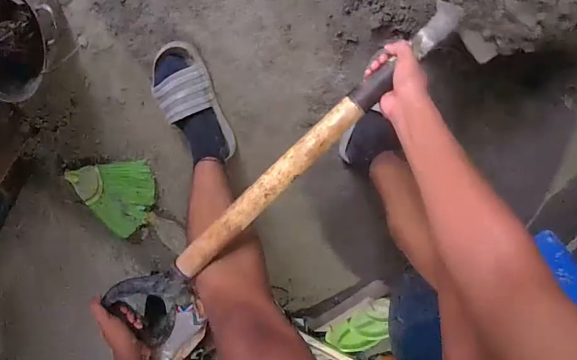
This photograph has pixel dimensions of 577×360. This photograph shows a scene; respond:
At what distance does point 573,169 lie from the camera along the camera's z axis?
3.338 ft

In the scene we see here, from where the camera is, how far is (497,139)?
0.901 metres

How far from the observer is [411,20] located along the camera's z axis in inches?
26.29

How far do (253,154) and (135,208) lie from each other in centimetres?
37.0

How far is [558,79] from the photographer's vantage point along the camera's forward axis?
29.80 inches

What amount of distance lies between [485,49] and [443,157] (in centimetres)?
27.6

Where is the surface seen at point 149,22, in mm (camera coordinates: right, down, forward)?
(-280, -283, 668)

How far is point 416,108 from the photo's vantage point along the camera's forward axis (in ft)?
1.509

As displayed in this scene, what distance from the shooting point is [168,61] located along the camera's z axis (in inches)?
27.77

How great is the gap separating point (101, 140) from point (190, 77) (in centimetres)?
29.2

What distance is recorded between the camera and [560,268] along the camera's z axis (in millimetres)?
1004

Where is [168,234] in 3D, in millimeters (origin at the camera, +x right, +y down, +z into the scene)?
(-331, 153, 1023)

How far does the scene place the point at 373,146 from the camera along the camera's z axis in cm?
88.1

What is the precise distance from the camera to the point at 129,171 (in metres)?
0.886

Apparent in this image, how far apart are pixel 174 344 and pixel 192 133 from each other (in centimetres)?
69.7

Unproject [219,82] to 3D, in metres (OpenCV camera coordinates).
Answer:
(-0.145, -0.189, 0.761)
